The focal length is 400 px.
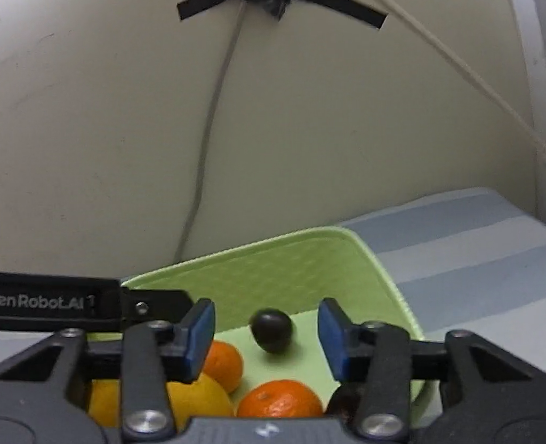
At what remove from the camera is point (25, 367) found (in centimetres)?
6.9

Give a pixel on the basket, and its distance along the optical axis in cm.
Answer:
(274, 265), 25.9 cm

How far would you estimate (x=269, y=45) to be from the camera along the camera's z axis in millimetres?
363

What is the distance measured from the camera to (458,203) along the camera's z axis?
0.361 meters

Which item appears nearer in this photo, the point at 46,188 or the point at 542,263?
the point at 542,263

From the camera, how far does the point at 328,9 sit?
1.137 feet

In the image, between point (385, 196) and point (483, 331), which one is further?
point (385, 196)

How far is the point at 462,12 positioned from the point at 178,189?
36.0 centimetres

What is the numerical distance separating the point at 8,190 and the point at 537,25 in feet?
2.114

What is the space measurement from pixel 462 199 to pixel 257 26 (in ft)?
0.868

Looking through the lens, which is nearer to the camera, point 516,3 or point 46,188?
point 516,3

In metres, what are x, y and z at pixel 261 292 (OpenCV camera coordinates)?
(-0.008, 0.047, 0.263)

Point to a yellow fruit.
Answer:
(194,397)

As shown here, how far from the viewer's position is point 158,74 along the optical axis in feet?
1.237

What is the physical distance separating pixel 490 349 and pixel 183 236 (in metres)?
0.396

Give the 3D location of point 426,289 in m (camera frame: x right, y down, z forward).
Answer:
(0.098, 0.043, 0.239)

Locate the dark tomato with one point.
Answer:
[271, 330]

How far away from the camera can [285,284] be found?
0.260 m

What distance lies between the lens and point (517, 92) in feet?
1.189

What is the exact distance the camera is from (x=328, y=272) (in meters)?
0.248
